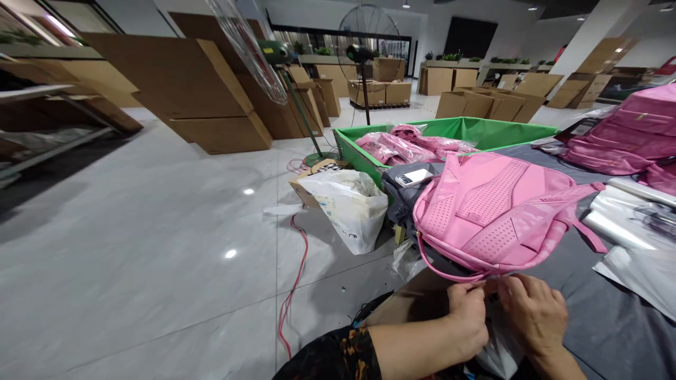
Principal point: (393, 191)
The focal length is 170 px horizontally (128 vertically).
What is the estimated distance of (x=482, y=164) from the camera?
0.55 m

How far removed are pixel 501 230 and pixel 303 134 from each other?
2.98 m

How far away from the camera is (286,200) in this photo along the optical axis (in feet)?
4.85

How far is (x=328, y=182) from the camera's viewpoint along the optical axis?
2.588 ft

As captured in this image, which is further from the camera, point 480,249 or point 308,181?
point 308,181

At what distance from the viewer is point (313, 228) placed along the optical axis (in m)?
1.25

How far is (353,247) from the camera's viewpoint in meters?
1.01

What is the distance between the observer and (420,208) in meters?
0.42

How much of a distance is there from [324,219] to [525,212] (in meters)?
1.31

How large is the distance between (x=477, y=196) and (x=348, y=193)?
532mm

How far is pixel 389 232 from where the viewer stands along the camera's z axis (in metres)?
1.20

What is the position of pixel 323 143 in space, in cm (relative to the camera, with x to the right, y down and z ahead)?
(-85.2, -76.7, 201.0)

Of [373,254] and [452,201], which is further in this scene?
[373,254]

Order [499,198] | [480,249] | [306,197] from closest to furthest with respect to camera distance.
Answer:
[480,249], [499,198], [306,197]

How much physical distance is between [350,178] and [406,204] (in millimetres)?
495

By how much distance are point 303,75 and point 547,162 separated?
4.93 metres

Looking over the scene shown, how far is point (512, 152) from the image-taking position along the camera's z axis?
2.985ft

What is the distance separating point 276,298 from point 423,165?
1.22 m

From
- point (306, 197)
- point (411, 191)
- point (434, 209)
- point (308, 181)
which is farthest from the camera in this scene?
point (306, 197)

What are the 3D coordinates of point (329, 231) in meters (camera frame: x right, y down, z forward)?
(-0.471, 0.398, 1.228)

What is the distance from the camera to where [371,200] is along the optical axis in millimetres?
788

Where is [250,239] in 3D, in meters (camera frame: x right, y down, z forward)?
(-1.014, 0.455, 1.177)
